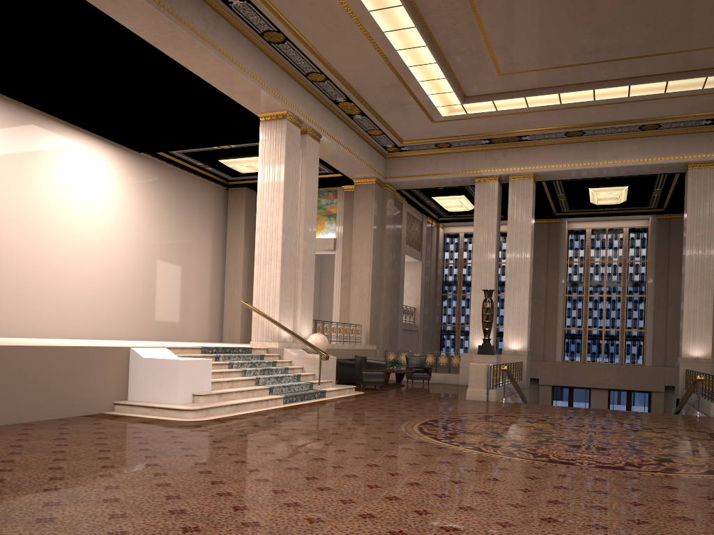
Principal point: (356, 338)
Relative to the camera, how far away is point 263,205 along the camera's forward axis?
14168 mm

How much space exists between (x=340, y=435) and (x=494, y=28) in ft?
29.5

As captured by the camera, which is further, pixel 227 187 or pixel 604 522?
pixel 227 187

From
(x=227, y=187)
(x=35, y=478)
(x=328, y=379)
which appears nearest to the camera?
(x=35, y=478)

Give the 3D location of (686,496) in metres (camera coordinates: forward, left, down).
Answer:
(5.07, -2.72, 1.31)

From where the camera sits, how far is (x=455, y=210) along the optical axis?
23210 mm

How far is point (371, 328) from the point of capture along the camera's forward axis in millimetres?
19398

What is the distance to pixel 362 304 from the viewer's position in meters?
19.4

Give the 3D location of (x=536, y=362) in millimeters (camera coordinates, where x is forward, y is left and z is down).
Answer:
(24159, -7061, 970)

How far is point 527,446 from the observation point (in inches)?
292

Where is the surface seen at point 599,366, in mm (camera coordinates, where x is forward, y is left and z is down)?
(23284, -9210, 1067)

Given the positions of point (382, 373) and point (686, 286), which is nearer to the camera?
point (382, 373)

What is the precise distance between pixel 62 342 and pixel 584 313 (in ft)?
64.8

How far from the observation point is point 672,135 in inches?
655

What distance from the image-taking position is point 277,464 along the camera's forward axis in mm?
5708

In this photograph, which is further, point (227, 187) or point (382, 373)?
point (227, 187)

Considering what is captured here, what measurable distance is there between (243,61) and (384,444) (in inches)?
344

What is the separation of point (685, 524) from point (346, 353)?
13497 millimetres

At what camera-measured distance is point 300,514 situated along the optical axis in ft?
13.5

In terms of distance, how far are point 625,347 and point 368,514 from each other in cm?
2226

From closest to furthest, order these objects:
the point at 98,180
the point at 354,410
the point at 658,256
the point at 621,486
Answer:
the point at 621,486
the point at 354,410
the point at 98,180
the point at 658,256

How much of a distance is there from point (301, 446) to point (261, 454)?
2.09 feet

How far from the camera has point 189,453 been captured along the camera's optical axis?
6080 mm
